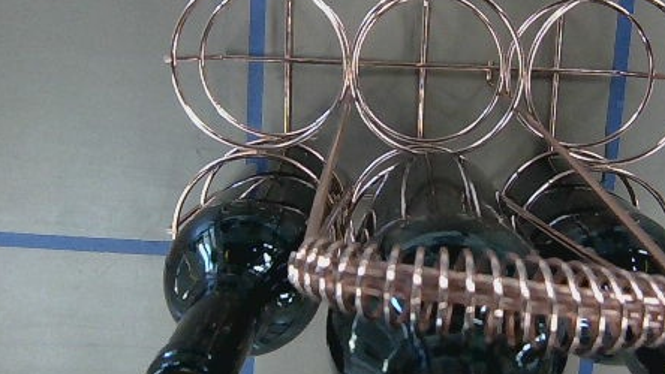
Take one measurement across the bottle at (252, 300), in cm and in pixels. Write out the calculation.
Actual size ≈ 6.5 cm
Edge pixels: (165, 285), (313, 312)
Apparent size = √((313 - 165)² + (312 - 285)²) = 150 px
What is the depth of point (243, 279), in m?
0.274
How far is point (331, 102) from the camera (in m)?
0.454
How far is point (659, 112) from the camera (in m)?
0.461
